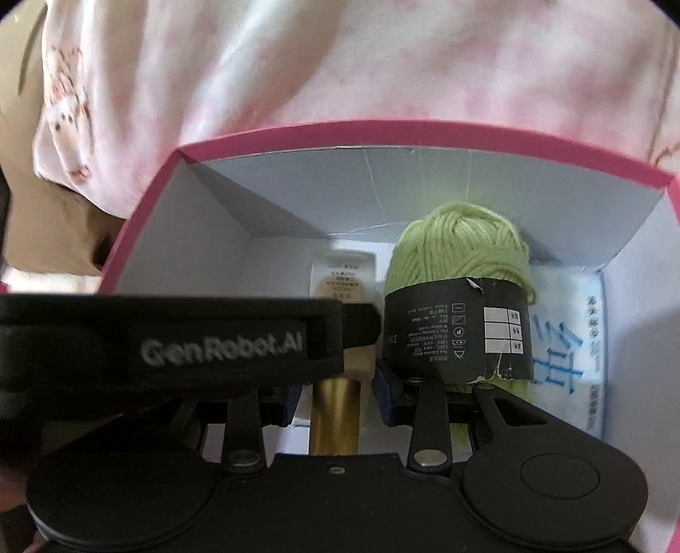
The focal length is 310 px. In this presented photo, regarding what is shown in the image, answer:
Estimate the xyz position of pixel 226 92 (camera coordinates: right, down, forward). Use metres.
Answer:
(-0.067, -0.125, 0.156)

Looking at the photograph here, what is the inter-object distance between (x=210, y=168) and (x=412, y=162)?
126 millimetres

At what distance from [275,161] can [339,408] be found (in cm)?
13.5

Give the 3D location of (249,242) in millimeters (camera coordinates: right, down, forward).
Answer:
(-72, -46, 256)

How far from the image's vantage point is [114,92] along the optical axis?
0.494 feet

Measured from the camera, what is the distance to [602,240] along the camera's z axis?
0.468 feet

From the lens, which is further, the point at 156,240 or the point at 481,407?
the point at 156,240

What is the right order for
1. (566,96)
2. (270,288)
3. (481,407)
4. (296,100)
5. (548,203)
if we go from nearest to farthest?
(481,407)
(566,96)
(548,203)
(296,100)
(270,288)

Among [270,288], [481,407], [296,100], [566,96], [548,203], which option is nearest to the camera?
[481,407]

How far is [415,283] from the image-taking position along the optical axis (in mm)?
130

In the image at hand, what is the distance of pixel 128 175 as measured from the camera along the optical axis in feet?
0.682

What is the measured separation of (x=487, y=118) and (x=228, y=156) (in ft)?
0.483

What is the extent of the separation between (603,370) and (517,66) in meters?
0.169

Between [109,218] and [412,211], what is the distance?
0.980 feet

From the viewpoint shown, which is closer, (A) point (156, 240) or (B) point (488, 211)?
(B) point (488, 211)

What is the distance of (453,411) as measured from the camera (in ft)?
0.287

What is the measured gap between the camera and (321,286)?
136 mm

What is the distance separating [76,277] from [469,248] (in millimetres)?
461

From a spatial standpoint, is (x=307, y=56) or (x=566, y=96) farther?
(x=307, y=56)

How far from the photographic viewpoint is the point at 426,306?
12.3 cm

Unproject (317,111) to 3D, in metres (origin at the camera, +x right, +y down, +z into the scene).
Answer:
(-0.011, -0.109, 0.163)

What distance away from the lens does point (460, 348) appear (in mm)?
111

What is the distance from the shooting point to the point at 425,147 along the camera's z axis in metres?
0.134
